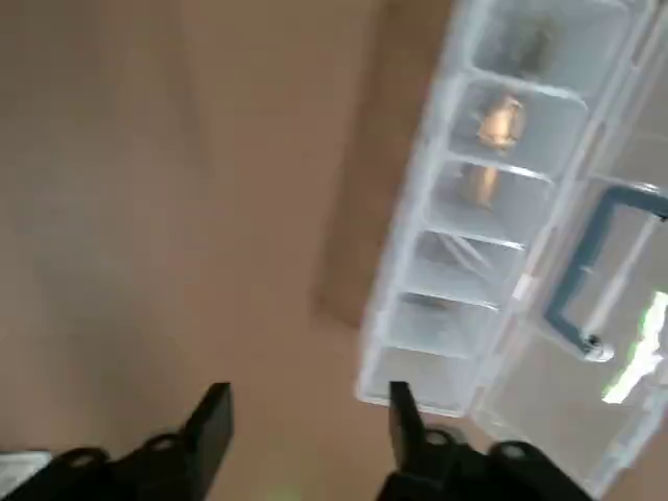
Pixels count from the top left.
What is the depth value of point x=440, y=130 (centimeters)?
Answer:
About 28.4 centimeters
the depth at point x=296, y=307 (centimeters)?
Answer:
About 45.8 centimeters
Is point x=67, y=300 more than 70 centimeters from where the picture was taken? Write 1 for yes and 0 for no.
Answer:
0
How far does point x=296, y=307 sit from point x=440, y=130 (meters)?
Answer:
About 0.257 meters
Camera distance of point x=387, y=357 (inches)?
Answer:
About 16.3 inches
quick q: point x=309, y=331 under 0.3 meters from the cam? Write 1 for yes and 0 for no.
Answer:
0
